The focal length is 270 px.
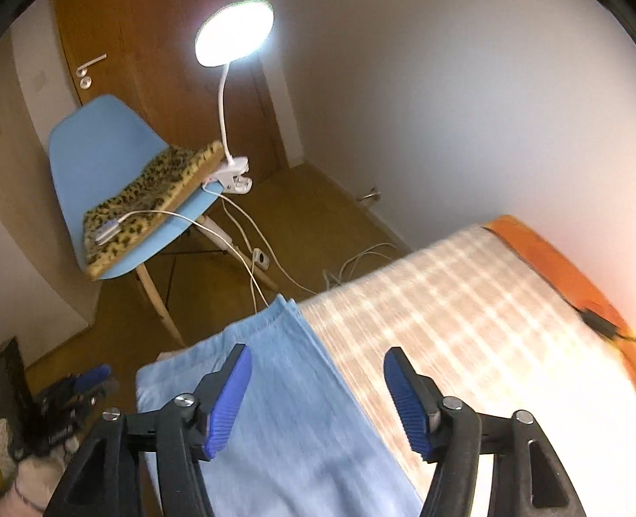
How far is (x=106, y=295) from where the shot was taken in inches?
44.80

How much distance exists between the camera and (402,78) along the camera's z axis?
1.512 ft

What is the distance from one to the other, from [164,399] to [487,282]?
43.8 cm

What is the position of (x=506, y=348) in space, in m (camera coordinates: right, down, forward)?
(0.211, 0.095, 0.231)

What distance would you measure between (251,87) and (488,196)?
1160 mm

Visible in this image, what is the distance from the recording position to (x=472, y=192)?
1.466ft

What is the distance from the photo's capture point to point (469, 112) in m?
0.35

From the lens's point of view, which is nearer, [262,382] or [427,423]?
[427,423]

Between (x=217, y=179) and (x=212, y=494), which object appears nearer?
(x=212, y=494)

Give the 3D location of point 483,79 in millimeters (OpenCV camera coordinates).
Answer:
(256, -285, 286)

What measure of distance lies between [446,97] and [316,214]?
2.625ft

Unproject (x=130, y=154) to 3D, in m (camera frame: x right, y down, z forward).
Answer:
(-0.646, -0.378, 0.710)

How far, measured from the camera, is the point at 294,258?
987mm

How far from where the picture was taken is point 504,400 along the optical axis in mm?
192

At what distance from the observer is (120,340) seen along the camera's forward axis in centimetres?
92.2

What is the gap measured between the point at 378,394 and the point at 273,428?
0.362 ft

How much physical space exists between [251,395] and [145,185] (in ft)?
2.28

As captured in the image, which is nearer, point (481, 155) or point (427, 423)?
point (427, 423)

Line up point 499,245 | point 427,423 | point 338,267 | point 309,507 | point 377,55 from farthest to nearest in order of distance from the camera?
point 338,267 → point 377,55 → point 499,245 → point 309,507 → point 427,423

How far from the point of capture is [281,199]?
1283mm

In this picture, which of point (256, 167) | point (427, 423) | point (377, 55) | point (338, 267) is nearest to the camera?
point (427, 423)

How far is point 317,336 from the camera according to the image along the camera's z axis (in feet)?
0.98

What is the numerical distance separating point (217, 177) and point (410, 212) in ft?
1.66
